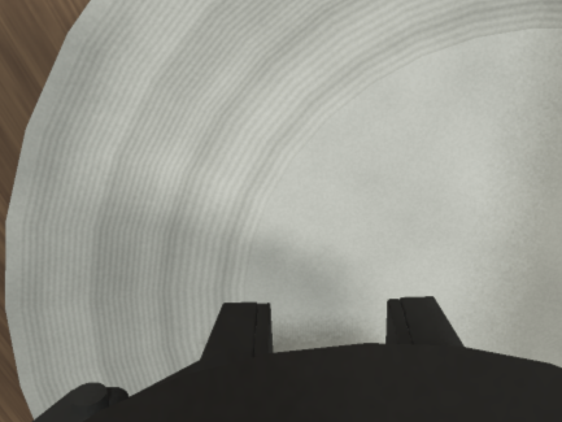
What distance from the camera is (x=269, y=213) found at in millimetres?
172

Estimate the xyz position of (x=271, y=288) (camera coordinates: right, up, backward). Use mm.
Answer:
(-2, -21, -180)

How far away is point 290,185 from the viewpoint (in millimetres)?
169

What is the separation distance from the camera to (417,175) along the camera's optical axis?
0.545ft

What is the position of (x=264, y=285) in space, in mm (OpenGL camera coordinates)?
(-5, -20, -180)

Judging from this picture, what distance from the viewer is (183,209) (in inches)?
6.54

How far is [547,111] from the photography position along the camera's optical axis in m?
0.158

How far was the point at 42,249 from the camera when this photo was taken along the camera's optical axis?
158mm

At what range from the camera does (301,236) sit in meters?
0.174

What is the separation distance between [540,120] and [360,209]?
0.050 metres

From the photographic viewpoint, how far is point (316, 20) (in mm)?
147

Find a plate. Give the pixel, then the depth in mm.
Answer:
(391, 147), 164 mm
